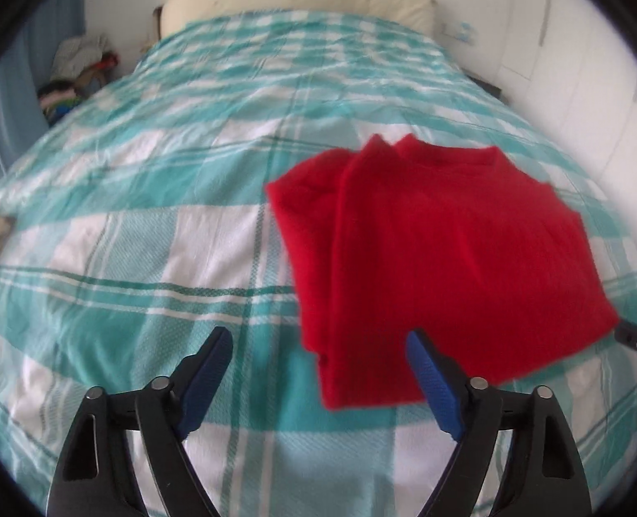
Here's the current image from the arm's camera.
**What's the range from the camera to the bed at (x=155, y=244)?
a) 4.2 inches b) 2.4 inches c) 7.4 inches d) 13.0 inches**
c

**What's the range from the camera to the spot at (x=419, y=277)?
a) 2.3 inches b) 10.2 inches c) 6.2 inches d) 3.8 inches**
c

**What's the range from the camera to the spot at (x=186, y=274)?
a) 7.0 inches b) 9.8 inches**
a

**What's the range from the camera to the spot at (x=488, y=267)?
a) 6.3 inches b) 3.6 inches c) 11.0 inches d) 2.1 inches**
a

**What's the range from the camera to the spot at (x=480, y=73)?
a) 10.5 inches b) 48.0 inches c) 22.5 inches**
b

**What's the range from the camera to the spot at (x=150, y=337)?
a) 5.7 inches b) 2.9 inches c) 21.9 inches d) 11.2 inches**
a

